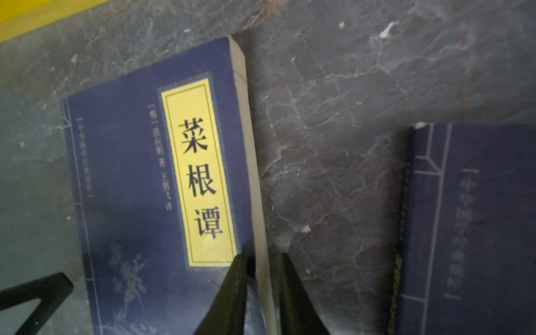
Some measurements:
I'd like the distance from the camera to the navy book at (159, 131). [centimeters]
The camera is 10.4 centimeters from the navy book at (159, 131).
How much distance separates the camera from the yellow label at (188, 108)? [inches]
I'd estimate 3.8 inches.
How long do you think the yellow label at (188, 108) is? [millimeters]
91 millimeters or so.
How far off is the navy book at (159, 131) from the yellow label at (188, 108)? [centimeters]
It's about 2.3 centimeters.
